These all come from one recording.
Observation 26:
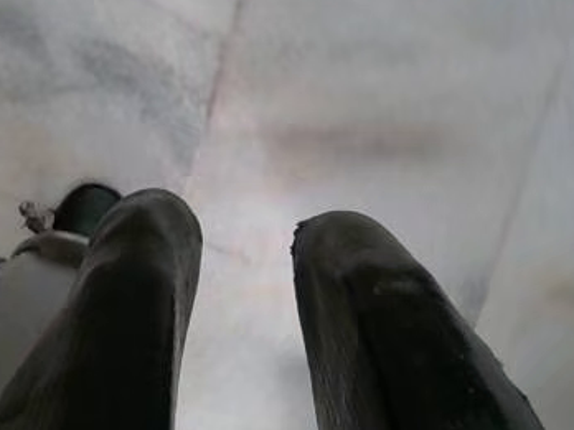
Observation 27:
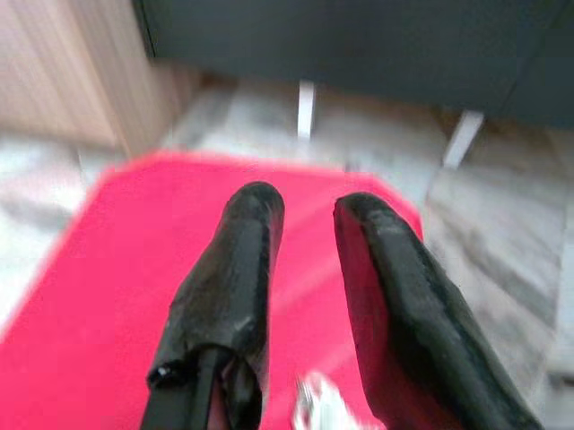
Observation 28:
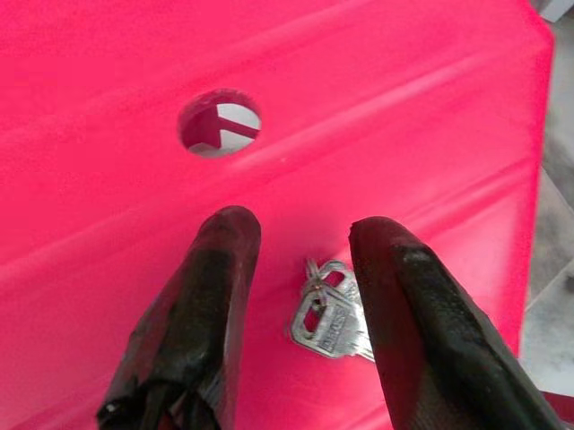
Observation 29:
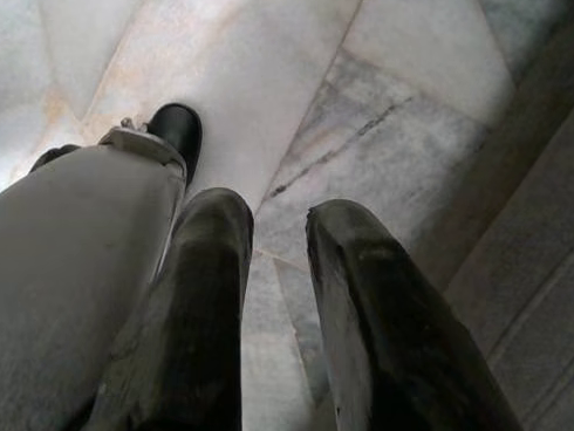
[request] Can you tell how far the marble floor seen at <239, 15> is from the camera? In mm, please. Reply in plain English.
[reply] From the lens, the marble floor seen at <239, 15> is about 581 millimeters away.
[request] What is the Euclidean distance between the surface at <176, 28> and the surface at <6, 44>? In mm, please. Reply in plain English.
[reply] Straight-line distance, the surface at <176, 28> to the surface at <6, 44>: 211 millimeters.
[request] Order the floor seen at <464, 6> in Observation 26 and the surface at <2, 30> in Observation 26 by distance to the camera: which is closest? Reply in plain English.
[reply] In the depth comparison of the floor seen at <464, 6> in Observation 26 and the surface at <2, 30> in Observation 26, the closer one is the surface at <2, 30> in Observation 26.
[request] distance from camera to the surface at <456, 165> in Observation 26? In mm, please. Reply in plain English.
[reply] The surface at <456, 165> in Observation 26 appears at a camera distance of 682 millimeters.
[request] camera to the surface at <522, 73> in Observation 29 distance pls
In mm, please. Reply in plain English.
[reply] Seen from the camera, the surface at <522, 73> in Observation 29 lies at a depth of 649 millimeters.
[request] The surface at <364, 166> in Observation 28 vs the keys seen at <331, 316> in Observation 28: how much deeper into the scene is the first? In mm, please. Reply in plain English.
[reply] From the camera, the surface at <364, 166> in Observation 28 is more distant than the keys seen at <331, 316> in Observation 28 by 21 millimeters.
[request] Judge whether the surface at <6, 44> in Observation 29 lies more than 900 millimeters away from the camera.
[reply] nope
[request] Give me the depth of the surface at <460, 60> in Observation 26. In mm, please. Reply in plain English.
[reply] In camera coordinates, the surface at <460, 60> in Observation 26 has a depth of 664 millimeters.
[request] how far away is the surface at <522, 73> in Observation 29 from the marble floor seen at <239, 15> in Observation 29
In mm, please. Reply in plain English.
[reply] The vector from the marble floor seen at <239, 15> in Observation 29 to the surface at <522, 73> in Observation 29 has a length of 391 millimeters.
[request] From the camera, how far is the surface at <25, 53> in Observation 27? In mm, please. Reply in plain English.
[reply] Along the camera's viewing axis, the surface at <25, 53> in Observation 27 is 719 millimeters out.
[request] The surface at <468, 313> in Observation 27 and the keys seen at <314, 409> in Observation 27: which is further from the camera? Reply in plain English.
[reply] Of the surface at <468, 313> in Observation 27 and the keys seen at <314, 409> in Observation 27, the more remote from the camera is the keys seen at <314, 409> in Observation 27.
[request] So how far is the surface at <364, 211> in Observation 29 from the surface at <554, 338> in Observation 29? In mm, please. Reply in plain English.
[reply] distance from the surface at <364, 211> in Observation 29 to the surface at <554, 338> in Observation 29 is roughly 374 millimeters
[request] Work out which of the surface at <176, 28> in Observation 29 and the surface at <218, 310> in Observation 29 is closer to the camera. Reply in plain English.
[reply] From the camera's viewpoint, the closer of the surface at <176, 28> in Observation 29 and the surface at <218, 310> in Observation 29 is the surface at <218, 310> in Observation 29.
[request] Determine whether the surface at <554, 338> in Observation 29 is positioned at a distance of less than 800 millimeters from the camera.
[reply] yep
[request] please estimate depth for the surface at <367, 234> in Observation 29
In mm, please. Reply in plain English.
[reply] Judging by eye, the surface at <367, 234> in Observation 29 is 80 millimeters from the camera.
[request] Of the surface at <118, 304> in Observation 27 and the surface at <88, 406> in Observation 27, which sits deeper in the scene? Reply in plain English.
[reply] Measured from the camera, the farther of the surface at <118, 304> in Observation 27 and the surface at <88, 406> in Observation 27 is the surface at <118, 304> in Observation 27.
